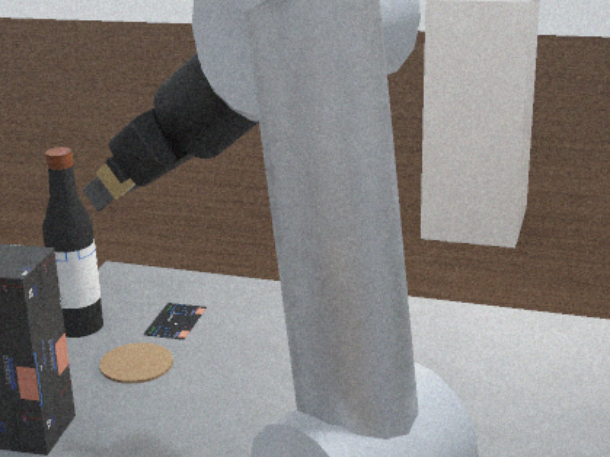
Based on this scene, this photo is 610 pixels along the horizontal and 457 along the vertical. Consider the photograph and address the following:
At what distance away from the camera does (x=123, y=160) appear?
791 millimetres

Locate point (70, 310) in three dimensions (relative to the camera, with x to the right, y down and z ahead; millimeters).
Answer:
(-284, 100, 1254)

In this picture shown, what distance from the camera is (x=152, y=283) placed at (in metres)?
1.402

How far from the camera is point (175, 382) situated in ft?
3.849

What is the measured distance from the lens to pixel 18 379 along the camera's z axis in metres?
1.016

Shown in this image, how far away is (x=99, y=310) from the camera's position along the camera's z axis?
50.43 inches

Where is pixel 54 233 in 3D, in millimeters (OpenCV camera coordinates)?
(-294, 6, 1215)

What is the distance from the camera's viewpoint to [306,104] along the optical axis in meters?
0.624

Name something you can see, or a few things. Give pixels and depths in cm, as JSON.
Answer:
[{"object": "card", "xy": [175, 320], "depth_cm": 130.2}, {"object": "coaster", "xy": [136, 363], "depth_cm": 120.4}]

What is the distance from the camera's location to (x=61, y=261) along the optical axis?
1.228m

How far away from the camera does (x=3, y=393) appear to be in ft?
3.372
